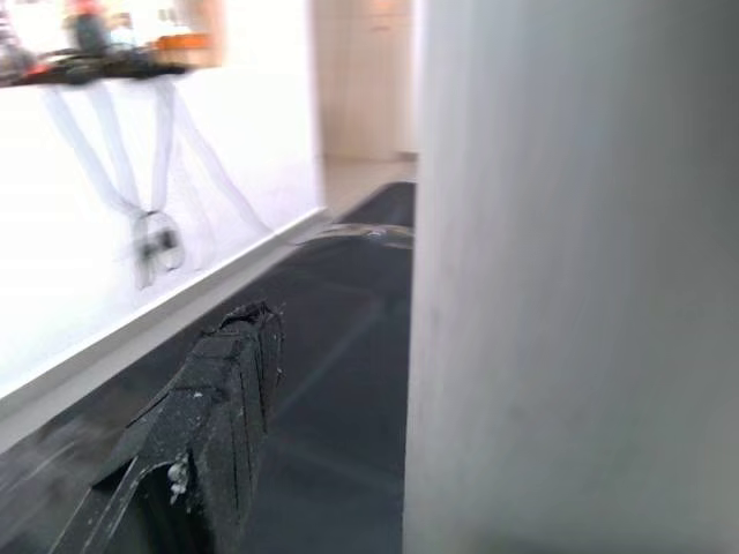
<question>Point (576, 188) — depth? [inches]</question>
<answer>approx. 1.4 inches</answer>
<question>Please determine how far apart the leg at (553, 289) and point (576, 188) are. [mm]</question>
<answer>approx. 9 millimeters</answer>
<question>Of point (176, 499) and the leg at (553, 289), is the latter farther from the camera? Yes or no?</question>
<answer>no</answer>
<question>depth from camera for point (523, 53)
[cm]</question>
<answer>approx. 3.4 centimeters</answer>
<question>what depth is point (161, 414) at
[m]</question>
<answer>approx. 0.069 meters</answer>
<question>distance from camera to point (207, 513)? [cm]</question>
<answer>approx. 6.2 centimeters</answer>
